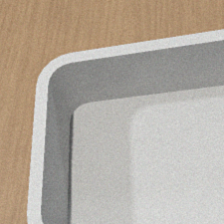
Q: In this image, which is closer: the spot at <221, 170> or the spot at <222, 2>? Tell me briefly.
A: The spot at <221, 170>, by the look of it.
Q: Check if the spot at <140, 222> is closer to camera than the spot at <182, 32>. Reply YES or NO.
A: YES.
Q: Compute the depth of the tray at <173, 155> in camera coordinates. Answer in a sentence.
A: It's 26.9cm away.
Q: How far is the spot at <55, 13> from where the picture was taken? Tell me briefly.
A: 35.3cm or so.
